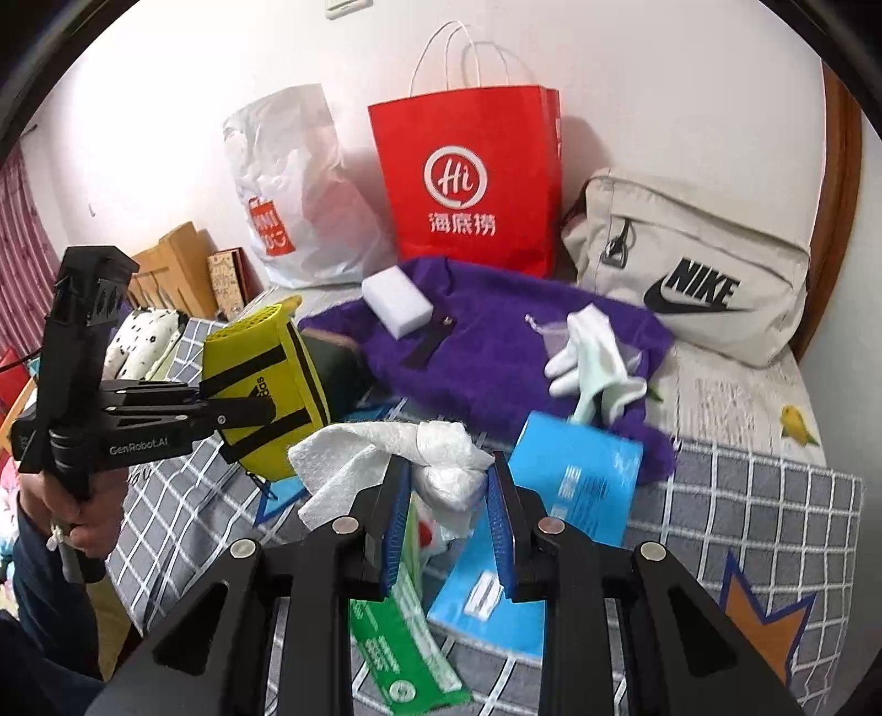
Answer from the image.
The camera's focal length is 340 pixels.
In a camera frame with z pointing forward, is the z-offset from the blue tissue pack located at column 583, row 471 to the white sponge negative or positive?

Positive

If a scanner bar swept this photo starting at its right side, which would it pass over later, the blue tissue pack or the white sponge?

The white sponge

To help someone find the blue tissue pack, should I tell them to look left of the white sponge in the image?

No

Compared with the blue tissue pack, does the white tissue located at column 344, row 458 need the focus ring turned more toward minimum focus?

Yes

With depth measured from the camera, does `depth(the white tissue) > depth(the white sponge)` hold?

No

